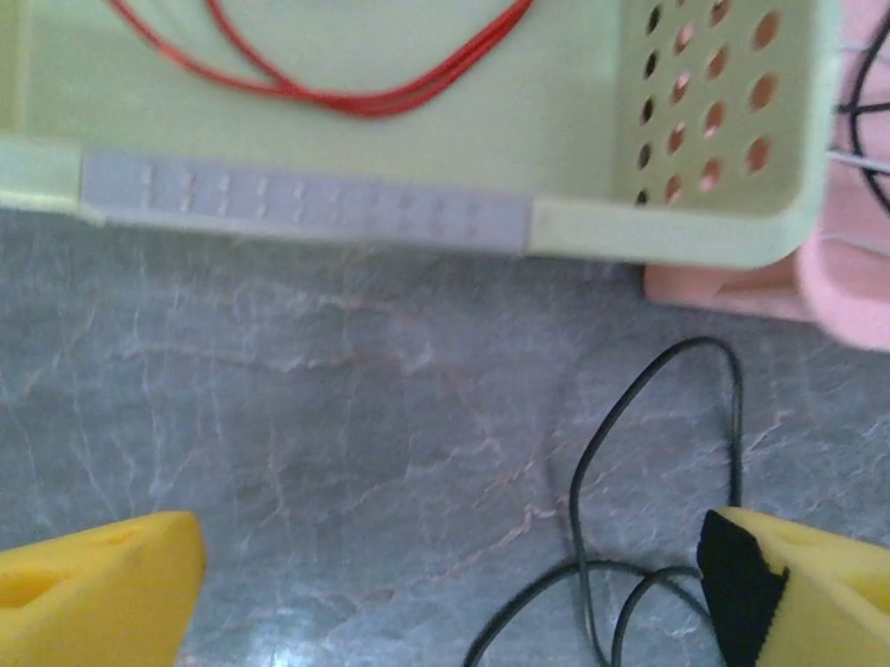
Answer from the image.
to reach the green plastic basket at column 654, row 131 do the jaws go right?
Yes
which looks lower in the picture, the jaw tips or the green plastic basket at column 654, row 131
In the picture, the jaw tips appear lower than the green plastic basket at column 654, row 131.
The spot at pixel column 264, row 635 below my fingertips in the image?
Yes.
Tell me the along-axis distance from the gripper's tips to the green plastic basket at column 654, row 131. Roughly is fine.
The green plastic basket at column 654, row 131 is 11 centimetres ahead.
